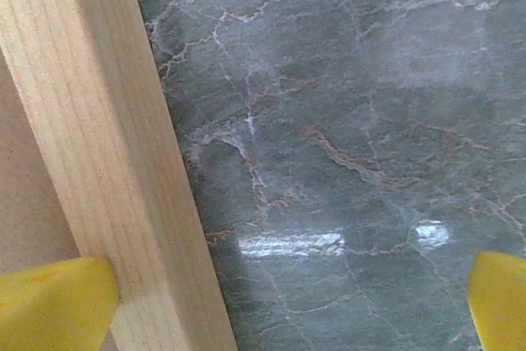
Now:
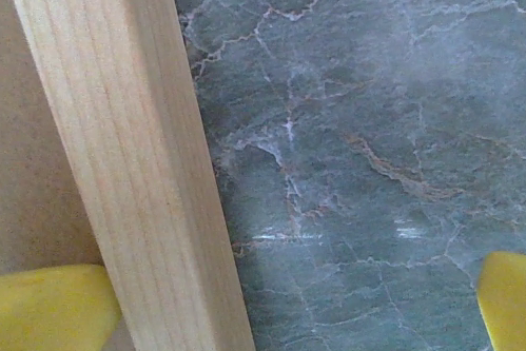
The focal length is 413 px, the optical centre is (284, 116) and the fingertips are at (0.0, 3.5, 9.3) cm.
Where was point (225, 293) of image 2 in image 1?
[194, 278]
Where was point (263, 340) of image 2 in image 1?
[240, 327]
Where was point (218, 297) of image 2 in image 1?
[186, 281]
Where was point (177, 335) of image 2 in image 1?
[145, 312]
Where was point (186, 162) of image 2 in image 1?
[148, 153]
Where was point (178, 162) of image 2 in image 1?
[138, 152]
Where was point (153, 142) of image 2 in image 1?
[112, 134]
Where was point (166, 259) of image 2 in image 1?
[129, 240]
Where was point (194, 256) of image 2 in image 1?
[155, 237]
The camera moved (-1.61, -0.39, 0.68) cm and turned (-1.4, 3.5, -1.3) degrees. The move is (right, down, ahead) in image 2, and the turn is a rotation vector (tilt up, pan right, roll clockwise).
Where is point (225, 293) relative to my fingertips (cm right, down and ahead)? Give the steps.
Match in image 1: (194, 278)
Lens distortion: small
Without the rotation = (194, 278) rotated by (1.4, -3.5, 1.3) degrees = (165, 267)
Parallax in x = 165 - 225 = -60 px
Pixels from centre = 165 - 284 = -119 px
Depth = (focal length * move right - pixels from centre * move ahead) / parallax = (413 * (-1.61) - (-119) * 0.68) / (-60) = (-664.93 - (-80.92)) / (-60) = -584.01 / (-60) = 9.7 cm
Right of the camera = (x - centre x) * depth / focal length = (225 - 284) * 9.7 / 413 = -1.4 cm
Down from the camera = (y - centre y) * depth / focal length = (293 - 116) * 9.7 / 413 = 4.2 cm
Offset = (right, down, depth) - fingertips = (-1.4, 4.2, 9.7) - (0.0, 3.5, 9.3) = (-1.4, 0.7, 0.4) cm
Between the fingers? yes
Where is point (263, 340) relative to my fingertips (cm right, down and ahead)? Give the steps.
Match in image 1: (240, 327)
Lens distortion: small
Without the rotation = (240, 327) rotated by (1.4, -3.5, 1.3) degrees = (210, 315)
Parallax in x = 210 - 263 = -53 px
Pixels from centre = 210 - 284 = -74 px
Depth = (focal length * move right - pixels from centre * move ahead) / parallax = (413 * (-1.61) - (-74) * 0.68) / (-53) = (-664.93 - (-50.32)) / (-53) = -614.61 / (-53) = 11.6 cm
Right of the camera = (x - centre x) * depth / focal length = (263 - 284) * 11.6 / 413 = -0.6 cm
Down from the camera = (y - centre y) * depth / focal length = (340 - 116) * 11.6 / 413 = 6.3 cm
Offset = (right, down, depth) - fingertips = (-0.6, 6.3, 11.6) - (0.0, 3.5, 9.3) = (-0.6, 2.8, 2.3) cm
Between the fingers? no
